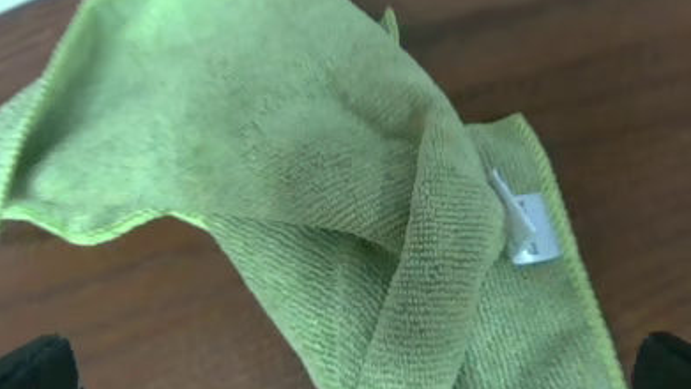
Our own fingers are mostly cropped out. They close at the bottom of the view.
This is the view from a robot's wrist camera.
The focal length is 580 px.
To aim straight at the cloth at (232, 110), how far up or down in the gripper frame should the gripper travel (cm)?

up by 1.4 centimetres

How far to the left or right of where the gripper is pointing is the cloth?
A) left by 3.6 centimetres
B) right by 3.6 centimetres

A

